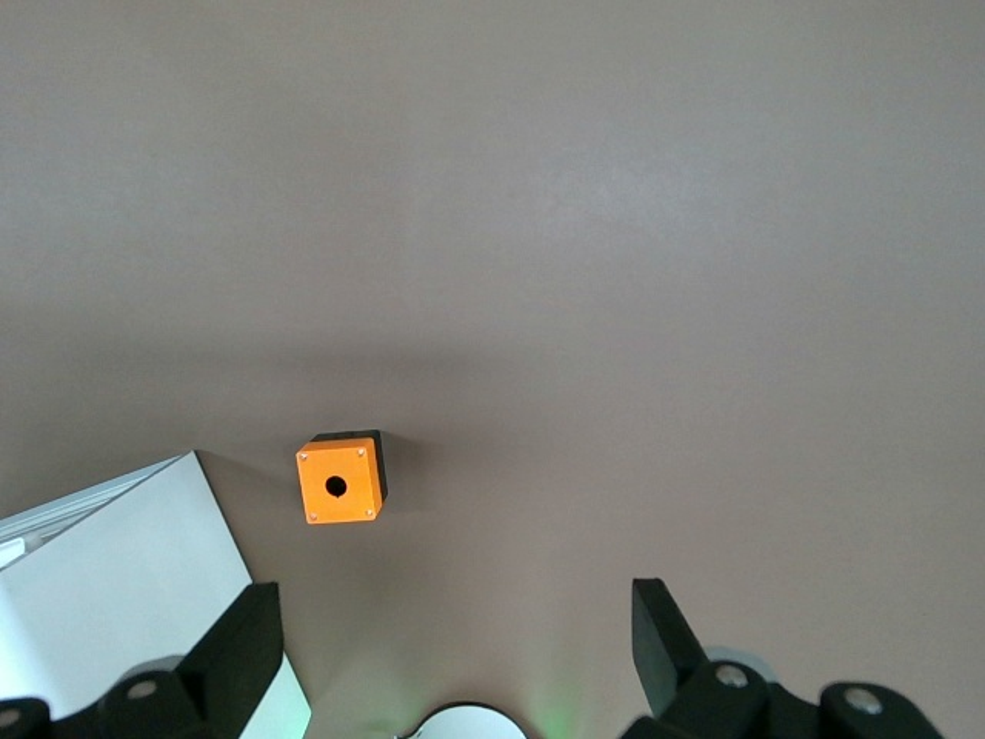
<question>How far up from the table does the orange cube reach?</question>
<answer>It's 60 millimetres tall.</answer>
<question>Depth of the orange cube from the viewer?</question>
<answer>589 millimetres.</answer>
